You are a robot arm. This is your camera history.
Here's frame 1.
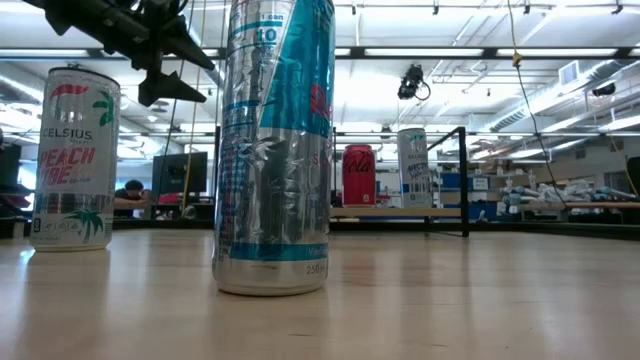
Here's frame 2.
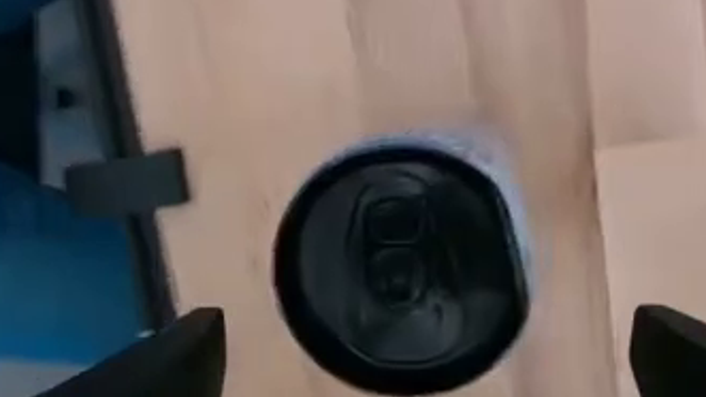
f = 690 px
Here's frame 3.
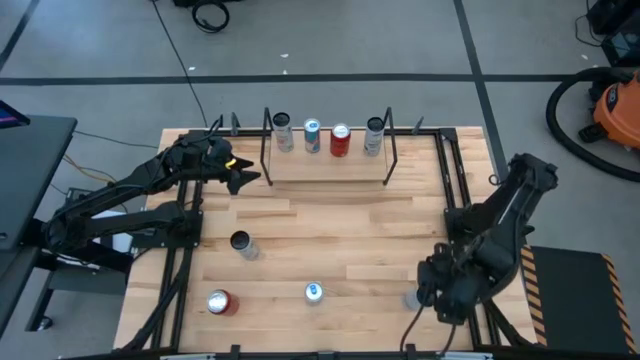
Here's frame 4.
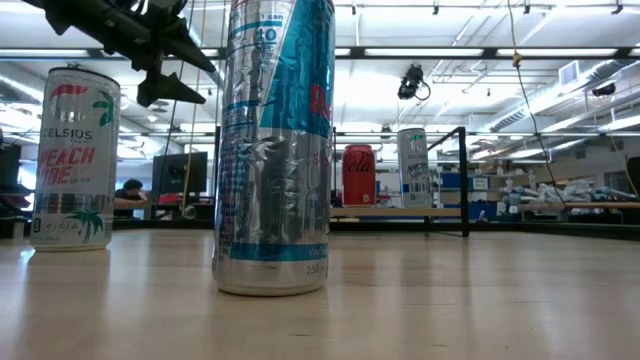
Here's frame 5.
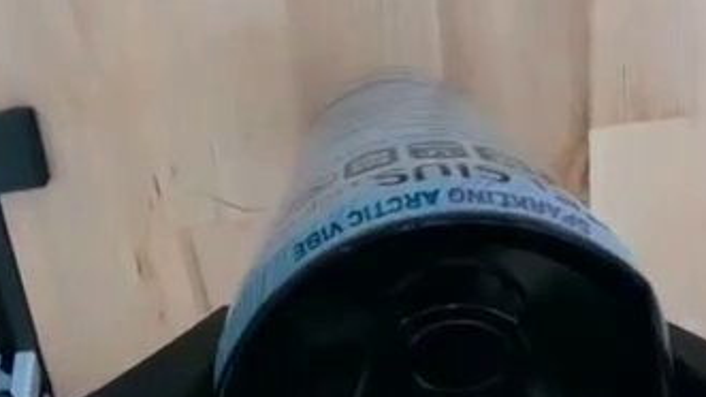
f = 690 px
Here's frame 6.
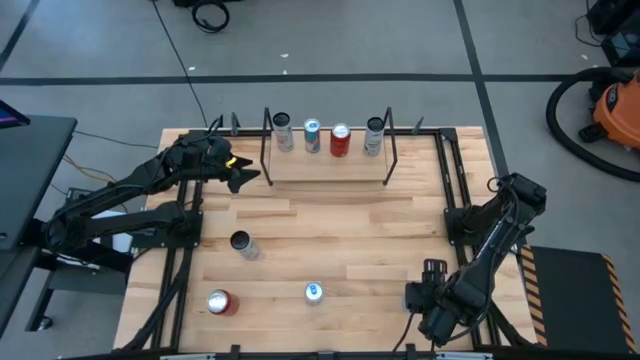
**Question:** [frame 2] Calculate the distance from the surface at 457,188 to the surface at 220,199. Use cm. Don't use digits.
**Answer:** nineteen centimetres

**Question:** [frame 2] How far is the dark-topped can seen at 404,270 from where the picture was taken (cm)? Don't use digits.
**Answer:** fourteen centimetres

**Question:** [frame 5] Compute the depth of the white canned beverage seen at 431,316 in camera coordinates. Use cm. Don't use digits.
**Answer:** eight centimetres

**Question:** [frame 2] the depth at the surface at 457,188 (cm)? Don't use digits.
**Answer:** fourteen centimetres

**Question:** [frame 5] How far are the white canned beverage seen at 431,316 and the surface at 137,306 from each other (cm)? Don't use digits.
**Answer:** eighteen centimetres

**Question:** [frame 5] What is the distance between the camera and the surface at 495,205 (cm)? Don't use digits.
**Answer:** eight centimetres

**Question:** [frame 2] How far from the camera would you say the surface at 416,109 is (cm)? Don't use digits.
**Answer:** twenty-nine centimetres

